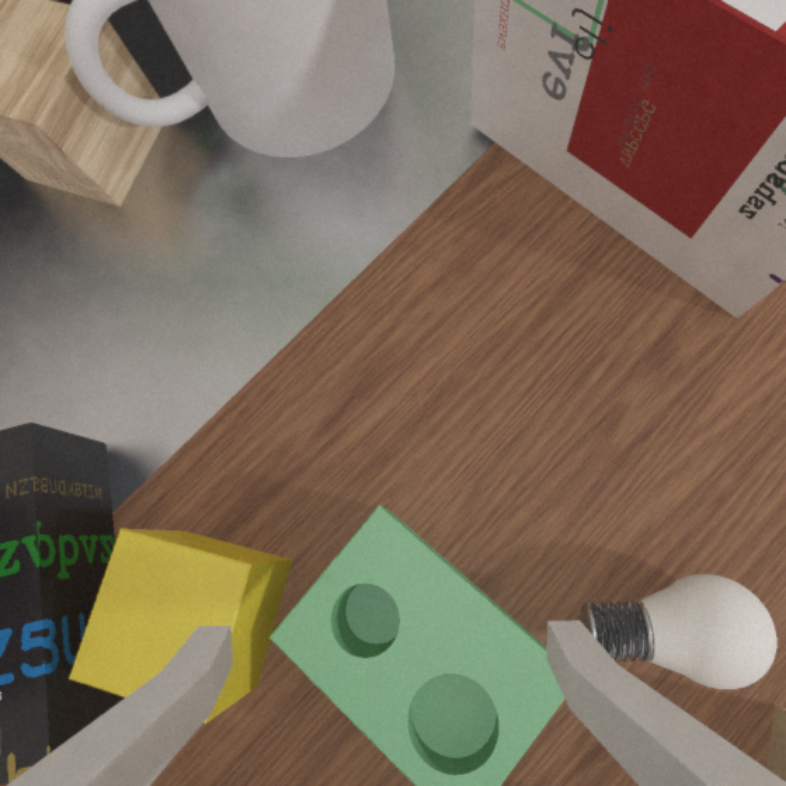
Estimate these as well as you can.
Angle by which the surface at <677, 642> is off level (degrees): 24
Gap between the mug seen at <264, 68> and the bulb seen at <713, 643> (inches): 8
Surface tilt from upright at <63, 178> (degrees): 0
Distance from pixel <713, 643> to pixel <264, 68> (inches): 9
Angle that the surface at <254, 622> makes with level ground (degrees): 90
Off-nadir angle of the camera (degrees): 16
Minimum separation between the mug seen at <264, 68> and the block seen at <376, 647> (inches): 6
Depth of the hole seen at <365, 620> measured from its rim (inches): 1
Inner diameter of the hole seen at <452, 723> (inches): 1
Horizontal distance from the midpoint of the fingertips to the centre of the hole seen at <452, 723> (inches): 1
